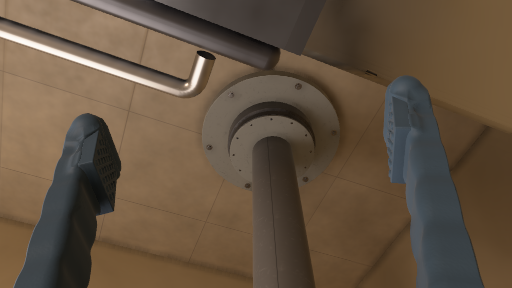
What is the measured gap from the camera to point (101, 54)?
296 mm

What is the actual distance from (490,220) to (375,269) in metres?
0.71

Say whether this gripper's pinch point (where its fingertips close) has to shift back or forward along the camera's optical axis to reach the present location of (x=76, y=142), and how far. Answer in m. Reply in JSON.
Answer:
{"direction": "back", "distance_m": 0.020}

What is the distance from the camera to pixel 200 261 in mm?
1914

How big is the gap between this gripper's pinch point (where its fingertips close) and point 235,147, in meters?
1.21

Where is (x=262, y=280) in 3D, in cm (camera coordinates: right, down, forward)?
(1.5, 31.2, 86.1)

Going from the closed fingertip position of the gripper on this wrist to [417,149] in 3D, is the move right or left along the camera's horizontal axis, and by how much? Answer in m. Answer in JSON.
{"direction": "right", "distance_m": 0.057}

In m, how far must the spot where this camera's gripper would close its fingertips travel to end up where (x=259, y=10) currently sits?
0.09

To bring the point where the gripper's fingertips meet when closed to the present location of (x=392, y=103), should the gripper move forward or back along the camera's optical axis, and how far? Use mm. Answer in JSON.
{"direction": "back", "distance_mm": 26}

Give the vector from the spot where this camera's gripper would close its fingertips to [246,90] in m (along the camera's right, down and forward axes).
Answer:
(-0.030, -0.184, 1.187)

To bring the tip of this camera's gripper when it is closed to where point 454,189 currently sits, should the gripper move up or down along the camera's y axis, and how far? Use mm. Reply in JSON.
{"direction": "down", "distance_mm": 22}

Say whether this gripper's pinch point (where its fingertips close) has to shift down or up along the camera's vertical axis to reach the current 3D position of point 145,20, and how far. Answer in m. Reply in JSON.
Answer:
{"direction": "up", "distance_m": 0.072}

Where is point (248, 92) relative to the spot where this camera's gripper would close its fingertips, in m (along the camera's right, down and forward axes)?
(-0.023, -0.178, 1.191)

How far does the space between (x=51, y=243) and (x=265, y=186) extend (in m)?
1.03

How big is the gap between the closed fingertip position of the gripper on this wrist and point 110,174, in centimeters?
6.4

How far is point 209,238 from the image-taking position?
1827mm

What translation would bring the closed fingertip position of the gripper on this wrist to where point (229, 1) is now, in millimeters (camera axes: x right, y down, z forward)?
(-12, -78, 55)

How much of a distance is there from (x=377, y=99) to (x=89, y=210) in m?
1.42

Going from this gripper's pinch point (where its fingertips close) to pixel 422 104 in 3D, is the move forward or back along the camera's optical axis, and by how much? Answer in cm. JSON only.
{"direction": "back", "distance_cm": 2.8}

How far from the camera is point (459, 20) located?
51.6cm
